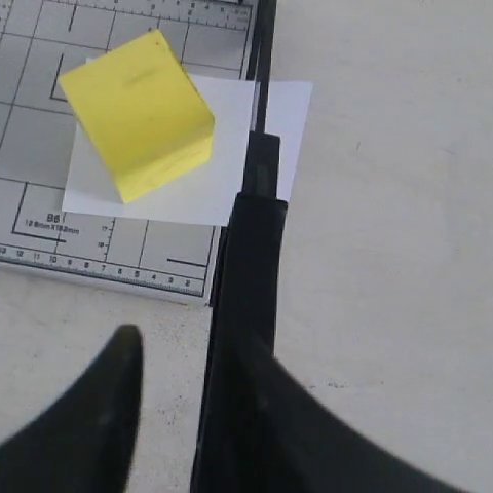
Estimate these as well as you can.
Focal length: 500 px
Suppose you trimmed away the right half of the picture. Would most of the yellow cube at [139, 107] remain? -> Yes
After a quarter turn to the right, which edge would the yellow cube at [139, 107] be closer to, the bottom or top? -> Top
